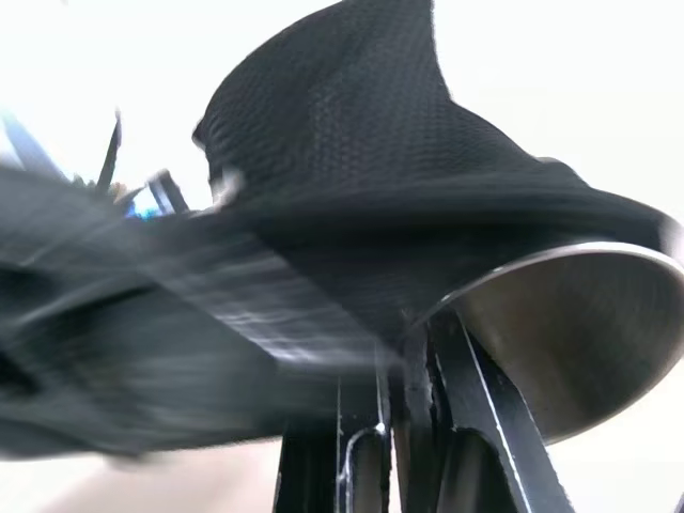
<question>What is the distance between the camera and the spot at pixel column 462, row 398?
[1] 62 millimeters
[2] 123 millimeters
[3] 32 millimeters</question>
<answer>[1] 62 millimeters</answer>
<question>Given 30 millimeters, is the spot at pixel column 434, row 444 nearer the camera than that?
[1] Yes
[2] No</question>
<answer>[2] No</answer>
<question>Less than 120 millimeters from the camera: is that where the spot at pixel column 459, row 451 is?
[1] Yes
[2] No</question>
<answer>[1] Yes</answer>
